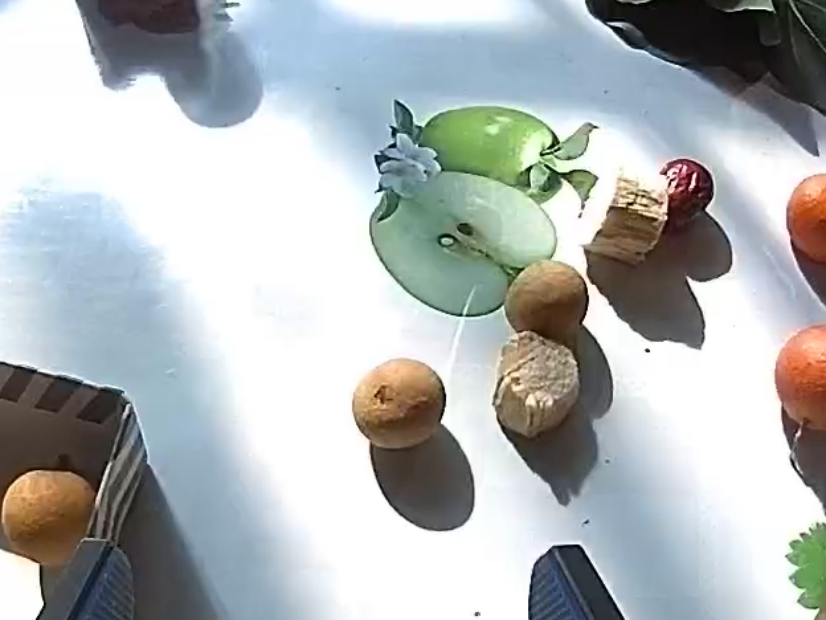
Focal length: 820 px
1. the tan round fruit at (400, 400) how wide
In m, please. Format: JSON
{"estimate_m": 0.024}
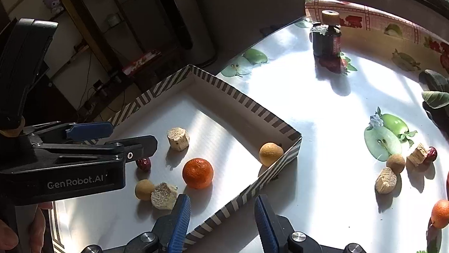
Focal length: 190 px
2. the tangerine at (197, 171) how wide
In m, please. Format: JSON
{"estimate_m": 0.033}
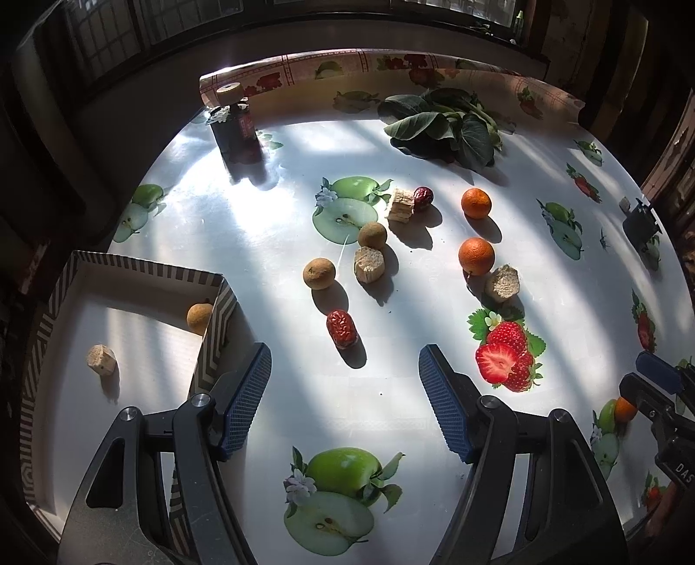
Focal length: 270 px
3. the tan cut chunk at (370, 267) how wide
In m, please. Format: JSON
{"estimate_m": 0.024}
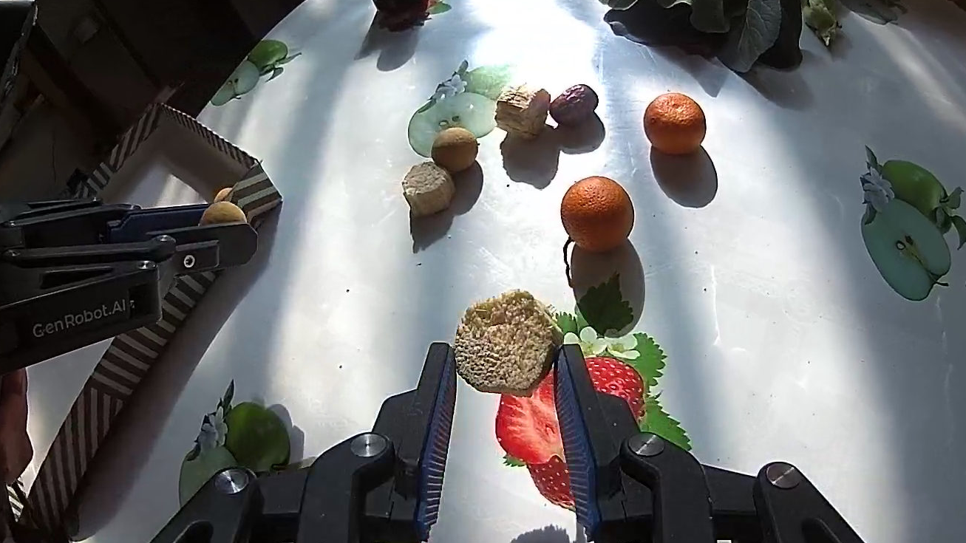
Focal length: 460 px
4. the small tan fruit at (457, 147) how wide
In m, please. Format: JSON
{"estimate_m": 0.024}
